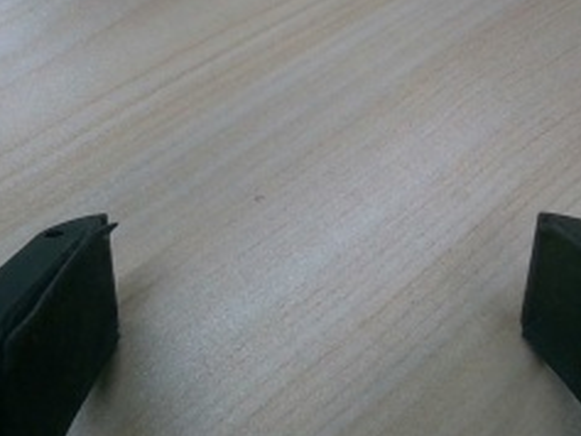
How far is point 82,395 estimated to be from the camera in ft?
0.250

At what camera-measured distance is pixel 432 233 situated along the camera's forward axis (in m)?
0.114

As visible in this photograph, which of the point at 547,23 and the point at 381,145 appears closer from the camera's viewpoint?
the point at 381,145

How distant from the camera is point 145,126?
125 mm

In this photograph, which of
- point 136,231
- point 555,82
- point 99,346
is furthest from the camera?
point 555,82

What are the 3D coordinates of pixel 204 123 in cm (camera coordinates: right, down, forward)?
(-2.0, -2.2, 12.6)

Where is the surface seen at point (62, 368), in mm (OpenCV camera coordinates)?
(-29, 19, 67)

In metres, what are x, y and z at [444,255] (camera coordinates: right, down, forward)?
(0.032, 0.008, 0.112)

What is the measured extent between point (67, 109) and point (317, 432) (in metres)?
0.093

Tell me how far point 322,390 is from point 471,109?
77mm

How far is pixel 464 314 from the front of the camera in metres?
0.106

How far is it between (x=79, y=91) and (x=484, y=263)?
4.03 inches

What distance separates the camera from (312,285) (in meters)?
0.108

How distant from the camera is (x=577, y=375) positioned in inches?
3.13

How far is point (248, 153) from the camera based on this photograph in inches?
4.82

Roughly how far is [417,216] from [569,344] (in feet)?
0.141

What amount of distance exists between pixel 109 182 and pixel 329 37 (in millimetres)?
68

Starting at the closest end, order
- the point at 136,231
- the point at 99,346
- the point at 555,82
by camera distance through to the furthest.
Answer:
the point at 99,346 < the point at 136,231 < the point at 555,82

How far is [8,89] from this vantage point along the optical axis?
12.9 cm

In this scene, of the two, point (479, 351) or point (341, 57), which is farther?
point (341, 57)

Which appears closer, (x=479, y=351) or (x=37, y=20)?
(x=479, y=351)

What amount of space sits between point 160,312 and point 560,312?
0.231ft

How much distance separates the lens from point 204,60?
0.135 metres
